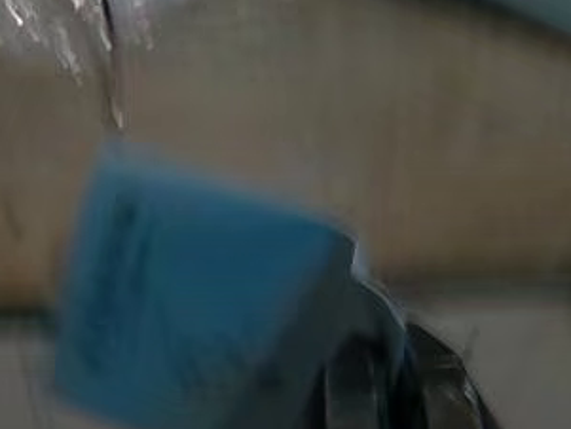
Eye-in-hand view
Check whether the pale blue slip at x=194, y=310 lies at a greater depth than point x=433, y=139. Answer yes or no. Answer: no
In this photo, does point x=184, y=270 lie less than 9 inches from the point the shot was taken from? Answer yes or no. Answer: yes
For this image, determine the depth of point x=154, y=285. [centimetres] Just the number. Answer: 12.8
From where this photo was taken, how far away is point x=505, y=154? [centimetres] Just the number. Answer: 22.4
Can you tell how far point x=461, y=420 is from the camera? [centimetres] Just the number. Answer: 8.2
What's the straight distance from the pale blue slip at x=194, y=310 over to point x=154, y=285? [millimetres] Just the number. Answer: 8
